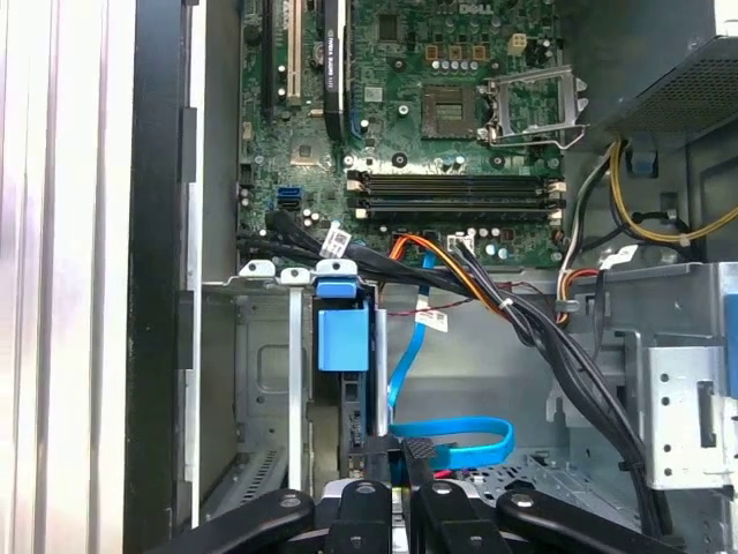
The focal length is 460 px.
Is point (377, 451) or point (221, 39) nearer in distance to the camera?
point (377, 451)

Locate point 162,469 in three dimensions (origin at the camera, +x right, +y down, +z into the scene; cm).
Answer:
(-7.9, 7.2, 17.5)

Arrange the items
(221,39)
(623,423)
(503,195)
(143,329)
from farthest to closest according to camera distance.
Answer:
(503,195)
(221,39)
(623,423)
(143,329)

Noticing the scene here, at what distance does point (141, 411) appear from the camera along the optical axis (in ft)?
0.576

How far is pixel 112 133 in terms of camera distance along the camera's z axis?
0.357 metres

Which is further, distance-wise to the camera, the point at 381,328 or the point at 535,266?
the point at 535,266

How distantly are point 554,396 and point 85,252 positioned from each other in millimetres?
358

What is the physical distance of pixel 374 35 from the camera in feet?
1.149

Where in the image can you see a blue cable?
(473, 458)

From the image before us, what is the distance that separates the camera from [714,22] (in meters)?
0.212

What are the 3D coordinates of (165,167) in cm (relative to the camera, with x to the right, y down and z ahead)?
(-8.0, -4.6, 18.1)

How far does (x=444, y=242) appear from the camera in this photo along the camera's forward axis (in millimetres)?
332

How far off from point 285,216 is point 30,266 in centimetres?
22.0

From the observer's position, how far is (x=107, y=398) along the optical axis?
34.4 centimetres

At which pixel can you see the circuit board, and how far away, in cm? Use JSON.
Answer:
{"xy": [371, 155], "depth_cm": 34.4}

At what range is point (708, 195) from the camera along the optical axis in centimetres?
34.0

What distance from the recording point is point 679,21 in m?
0.233

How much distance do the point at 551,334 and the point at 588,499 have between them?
104 millimetres

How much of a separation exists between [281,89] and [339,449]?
0.846 ft
